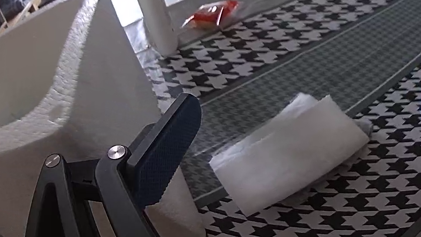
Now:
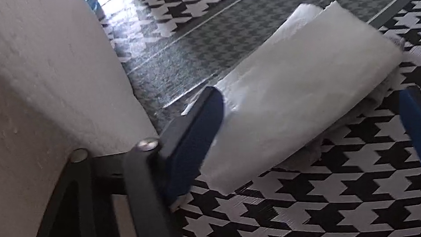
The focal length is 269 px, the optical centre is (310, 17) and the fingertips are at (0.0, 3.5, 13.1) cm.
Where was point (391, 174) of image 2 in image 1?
[354, 213]
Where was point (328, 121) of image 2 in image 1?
[315, 176]
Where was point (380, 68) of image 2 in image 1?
[350, 147]
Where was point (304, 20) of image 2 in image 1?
[303, 107]
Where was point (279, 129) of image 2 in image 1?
[281, 179]
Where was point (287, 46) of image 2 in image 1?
[289, 124]
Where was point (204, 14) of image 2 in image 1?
[223, 87]
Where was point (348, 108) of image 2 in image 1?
[328, 169]
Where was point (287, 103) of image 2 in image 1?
[287, 162]
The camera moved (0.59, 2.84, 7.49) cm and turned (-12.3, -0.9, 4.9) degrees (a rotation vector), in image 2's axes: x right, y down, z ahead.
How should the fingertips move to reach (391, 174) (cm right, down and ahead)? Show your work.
In image 1: (354, 213)
Lens distortion: too large to triangulate
Estimated depth ≈ 11.8 cm
Right of the camera ≈ 4.2 cm
Down from the camera ≈ 8.2 cm
From the fingertips = (right, down, depth) - fingertips = (4.2, 8.2, 11.8) - (0.0, 3.5, 13.1) = (4.2, 4.7, -1.3) cm
Would closing now pinch that exact spot? no
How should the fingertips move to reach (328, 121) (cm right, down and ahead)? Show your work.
In image 1: (315, 176)
Lens distortion: too large to triangulate
Estimated depth ≈ 11.9 cm
Right of the camera ≈ 0.8 cm
Down from the camera ≈ 4.9 cm
From the fingertips = (right, down, depth) - fingertips = (0.8, 4.9, 11.9) - (0.0, 3.5, 13.1) = (0.8, 1.4, -1.2) cm
Would closing now pinch that exact spot? maybe
